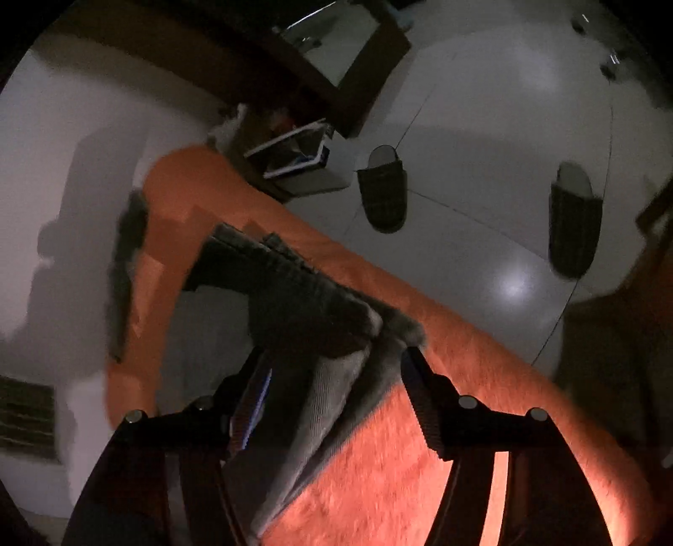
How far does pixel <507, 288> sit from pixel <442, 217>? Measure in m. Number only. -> 0.232
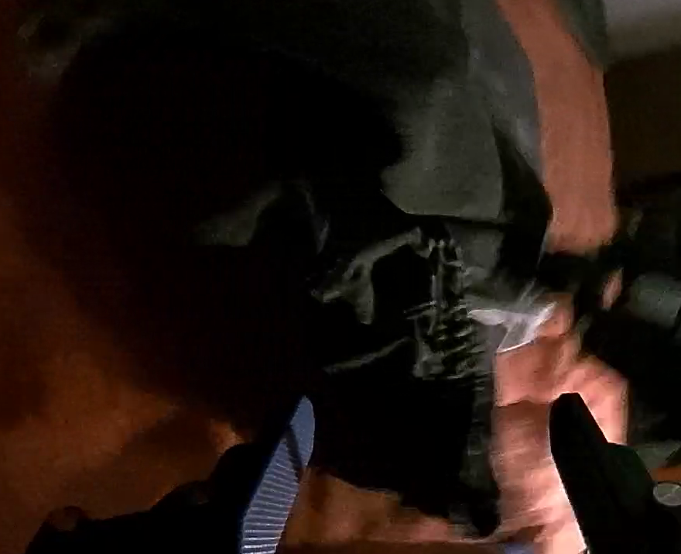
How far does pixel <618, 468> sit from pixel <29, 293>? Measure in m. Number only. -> 0.171
